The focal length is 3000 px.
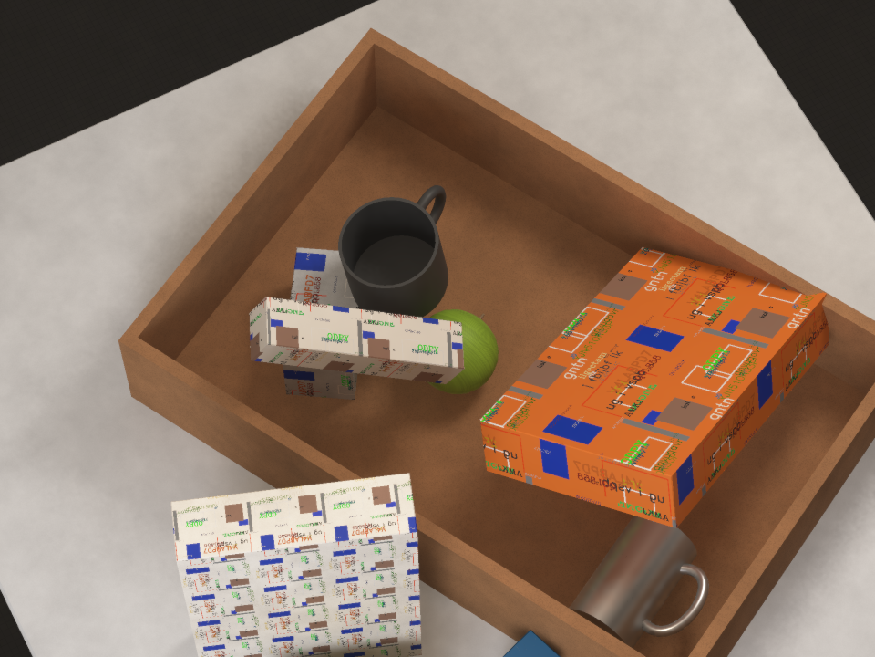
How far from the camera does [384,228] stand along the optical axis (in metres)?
2.779

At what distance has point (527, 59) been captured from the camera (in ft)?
9.772

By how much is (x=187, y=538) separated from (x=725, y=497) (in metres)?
0.572

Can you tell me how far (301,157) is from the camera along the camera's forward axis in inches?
111.76

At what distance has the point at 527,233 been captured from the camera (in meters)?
2.889

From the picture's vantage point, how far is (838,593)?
2.726 m

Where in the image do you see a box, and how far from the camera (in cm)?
(655, 386), 264.0 cm

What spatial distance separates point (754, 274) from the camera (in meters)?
2.754

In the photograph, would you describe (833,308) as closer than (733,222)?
Yes

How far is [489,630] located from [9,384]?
0.514m

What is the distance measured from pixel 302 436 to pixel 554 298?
27.8 centimetres

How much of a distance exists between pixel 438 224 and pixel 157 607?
46.8cm

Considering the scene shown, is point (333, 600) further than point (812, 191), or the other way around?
point (812, 191)

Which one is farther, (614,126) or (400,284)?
(614,126)

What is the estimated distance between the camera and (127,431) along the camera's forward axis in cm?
280.3

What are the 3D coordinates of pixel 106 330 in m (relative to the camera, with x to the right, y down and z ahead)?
(-0.315, 0.002, 2.849)

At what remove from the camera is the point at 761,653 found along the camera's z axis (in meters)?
2.701

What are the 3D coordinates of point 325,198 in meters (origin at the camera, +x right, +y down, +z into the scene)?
(-0.108, -0.126, 2.907)
